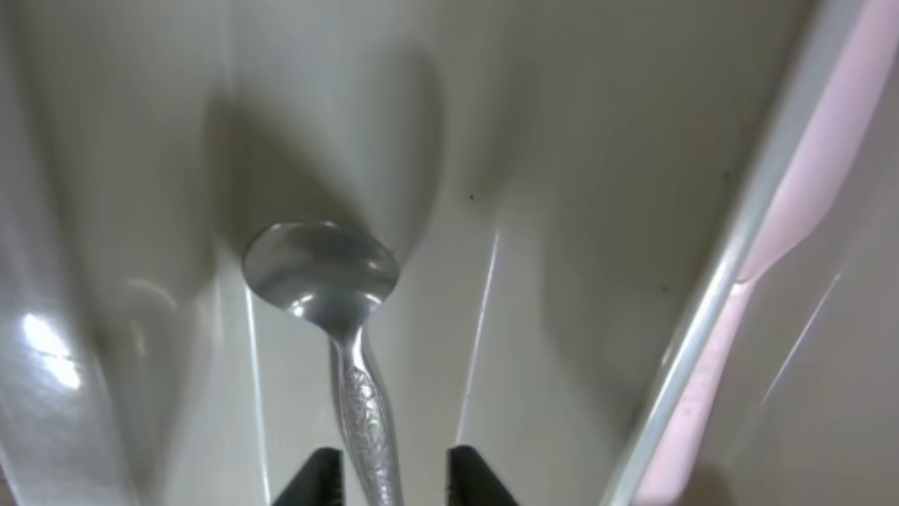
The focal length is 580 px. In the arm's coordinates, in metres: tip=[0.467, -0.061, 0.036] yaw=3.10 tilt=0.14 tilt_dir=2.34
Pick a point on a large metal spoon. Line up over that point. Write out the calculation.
Large metal spoon: at (320, 270)
Going straight down, the gripper lands at: (378, 331)
Offset right in the image ≈ -0.012 m
Offset up in the image ≈ 0.019 m
Image right, in the arm's axes = (cos(yaw), sin(yaw)) = (cos(3.10), sin(3.10)) = (-0.999, 0.042)
Image up, in the arm's axes = (-sin(yaw), cos(yaw)) = (-0.042, -0.999)
Move = offset right × image right + offset up × image up = -0.012 × (-0.999, 0.042) + 0.019 × (-0.042, -0.999) = (0.011, -0.019) m
New position = tip + move = (0.467, -0.061) + (0.011, -0.019) = (0.478, -0.080) m
Distance to move = √(0.011² + (-0.019)²) = 0.022 m
Lined up before moving (within 0.02 m)? 0.022 ≥ 0.02, so no
